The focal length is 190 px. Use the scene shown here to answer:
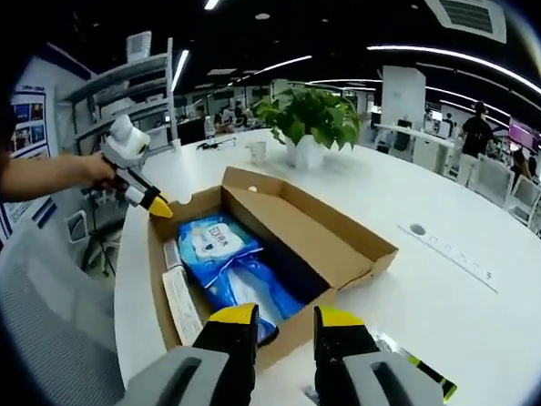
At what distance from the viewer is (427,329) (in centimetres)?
14.7

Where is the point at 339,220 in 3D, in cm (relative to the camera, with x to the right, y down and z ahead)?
(12.0, 3.1, 32.2)

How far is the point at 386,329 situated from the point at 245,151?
0.948 meters

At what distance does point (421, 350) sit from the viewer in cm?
12.7

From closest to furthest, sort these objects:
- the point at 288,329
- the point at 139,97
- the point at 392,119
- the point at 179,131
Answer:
1. the point at 288,329
2. the point at 179,131
3. the point at 139,97
4. the point at 392,119

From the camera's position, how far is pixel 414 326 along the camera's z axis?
0.524 feet

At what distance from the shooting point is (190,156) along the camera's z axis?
103.8cm

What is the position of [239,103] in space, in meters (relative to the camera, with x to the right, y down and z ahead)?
(-1.106, -3.387, 5.863)

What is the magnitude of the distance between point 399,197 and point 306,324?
47.9 centimetres

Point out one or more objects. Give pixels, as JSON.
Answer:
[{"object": "utility knife", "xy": [413, 360]}]

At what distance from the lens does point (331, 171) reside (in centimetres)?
65.2

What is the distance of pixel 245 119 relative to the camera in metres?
5.921

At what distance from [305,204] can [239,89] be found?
670.7 cm

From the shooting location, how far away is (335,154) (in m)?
0.856

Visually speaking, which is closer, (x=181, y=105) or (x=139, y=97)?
(x=139, y=97)

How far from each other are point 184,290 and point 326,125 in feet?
1.884

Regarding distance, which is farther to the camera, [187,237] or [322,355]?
[187,237]

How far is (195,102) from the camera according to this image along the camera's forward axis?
559.5 cm
